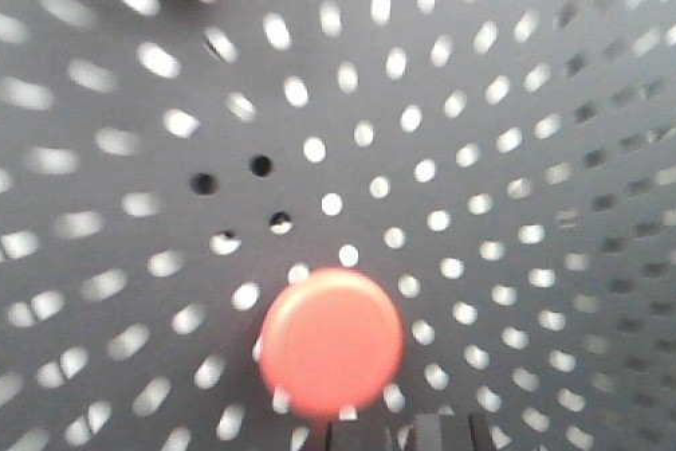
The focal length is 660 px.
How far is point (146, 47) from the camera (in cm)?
15.9
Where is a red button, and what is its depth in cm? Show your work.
Location: (330, 332)
Edge pixels: (284, 392), (381, 289)
Size in the image = √((381 - 284)² + (392 - 289)²) = 141 px
Real size ≈ 3.9 cm
Depth = focal length · real size / size in the image = 660 · 3.9 / 141 = 18.3 cm
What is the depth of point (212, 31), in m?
0.164
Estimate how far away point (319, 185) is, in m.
0.182
